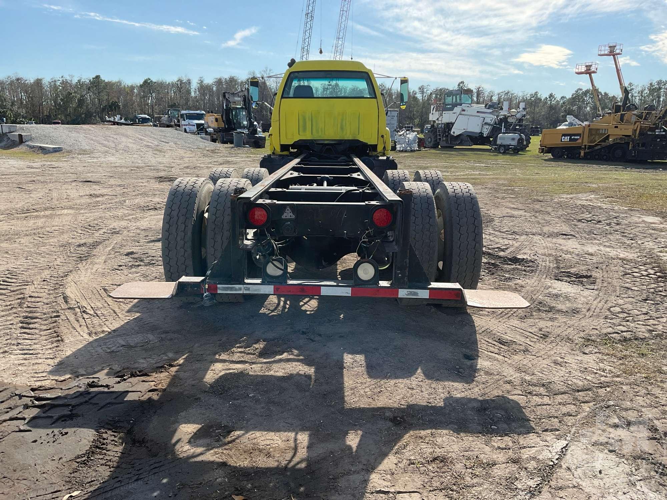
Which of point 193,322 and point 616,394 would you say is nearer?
point 616,394

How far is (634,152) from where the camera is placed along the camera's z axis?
22.9 meters

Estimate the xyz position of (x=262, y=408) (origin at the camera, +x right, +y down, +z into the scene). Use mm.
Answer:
(-475, 1062, 3154)

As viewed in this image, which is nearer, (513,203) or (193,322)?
(193,322)

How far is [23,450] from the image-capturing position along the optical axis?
2.66m

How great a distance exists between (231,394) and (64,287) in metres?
3.29

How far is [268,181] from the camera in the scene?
4434mm

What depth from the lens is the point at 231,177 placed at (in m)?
6.56

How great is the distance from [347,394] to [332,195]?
1.70 metres

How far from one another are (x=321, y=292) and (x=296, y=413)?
33.6 inches

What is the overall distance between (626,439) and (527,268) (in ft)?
12.7

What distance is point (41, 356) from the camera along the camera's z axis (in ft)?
12.6

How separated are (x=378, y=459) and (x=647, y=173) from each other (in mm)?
20122

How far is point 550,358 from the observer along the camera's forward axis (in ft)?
13.1

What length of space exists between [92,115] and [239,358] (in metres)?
71.5

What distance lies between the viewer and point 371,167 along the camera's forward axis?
6.99m

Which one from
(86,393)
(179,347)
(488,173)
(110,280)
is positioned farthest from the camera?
(488,173)

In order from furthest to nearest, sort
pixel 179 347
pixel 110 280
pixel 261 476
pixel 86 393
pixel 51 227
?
pixel 51 227, pixel 110 280, pixel 179 347, pixel 86 393, pixel 261 476

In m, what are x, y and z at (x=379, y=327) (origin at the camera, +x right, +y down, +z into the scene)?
(0.44, 0.74, 4.50)

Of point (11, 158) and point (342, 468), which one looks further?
point (11, 158)

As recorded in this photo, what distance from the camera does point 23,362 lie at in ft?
12.2

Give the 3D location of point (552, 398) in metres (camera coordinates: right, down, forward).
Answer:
(1.57, 1.07, 3.36)

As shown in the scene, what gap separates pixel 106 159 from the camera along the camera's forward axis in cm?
2120
